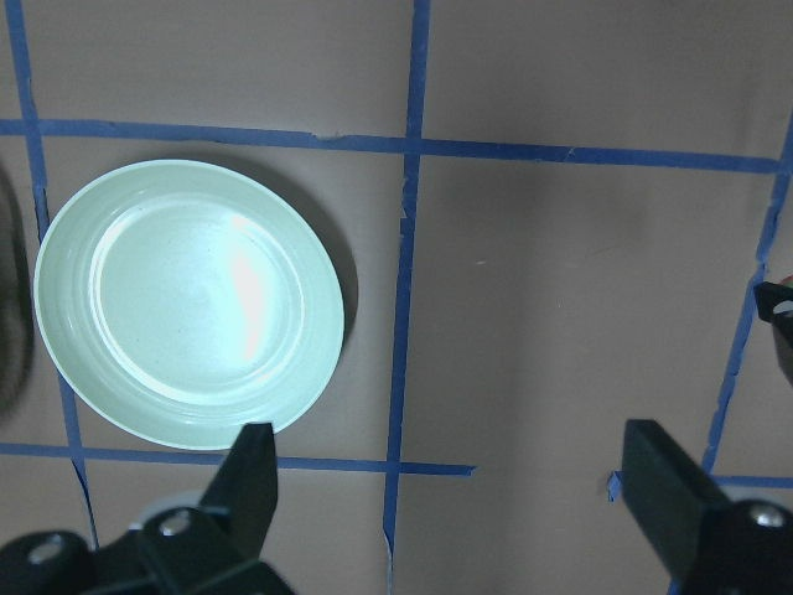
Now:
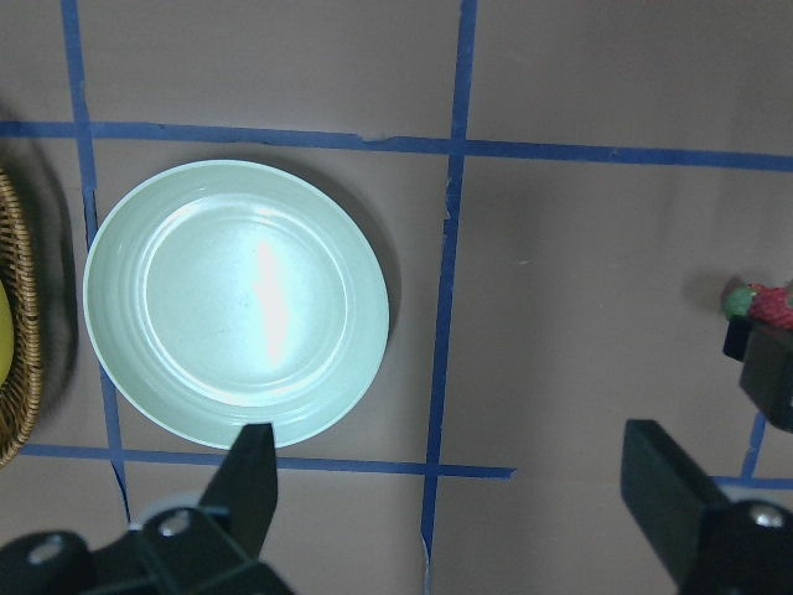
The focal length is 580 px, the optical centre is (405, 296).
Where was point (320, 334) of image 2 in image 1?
[277, 333]
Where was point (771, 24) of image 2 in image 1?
[730, 22]
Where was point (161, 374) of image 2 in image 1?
[118, 374]
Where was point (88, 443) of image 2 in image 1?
[48, 441]
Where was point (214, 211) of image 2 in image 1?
[167, 210]
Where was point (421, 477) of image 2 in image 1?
[382, 475]
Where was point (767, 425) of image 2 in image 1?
[726, 423]
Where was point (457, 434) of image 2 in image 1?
[418, 433]
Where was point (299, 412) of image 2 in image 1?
[257, 411]
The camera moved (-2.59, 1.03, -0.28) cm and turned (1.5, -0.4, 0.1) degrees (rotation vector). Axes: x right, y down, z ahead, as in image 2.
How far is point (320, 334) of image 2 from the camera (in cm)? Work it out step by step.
In image 1: (277, 333)
Lens distortion: small
With the camera's turn undone = (277, 333) rotated by (-1.5, 0.4, -0.1) degrees = (281, 348)
Disparity in x = 281 - 320 = -39 px
Pixels from centre = 281 - 405 = -124 px
Depth = (focal length * move right - pixels from centre * move ahead) / disparity = (580 * (-2.59) - (-124) * (-0.28)) / (-39) = (-1502.2 - 34.72) / (-39) = -1536.92 / (-39) = 39.4 cm
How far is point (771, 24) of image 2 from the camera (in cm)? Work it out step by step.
In image 1: (730, 22)
Lens distortion: small
With the camera's turn undone = (730, 22) rotated by (-1.5, 0.4, -0.1) degrees = (731, 39)
Disparity in x = 731 - 771 = -40 px
Pixels from centre = 731 - 405 = 326 px
Depth = (focal length * move right - pixels from centre * move ahead) / disparity = (580 * (-2.59) - 326 * (-0.28)) / (-40) = (-1502.2 - (-91.28)) / (-40) = -1410.92 / (-40) = 35.3 cm
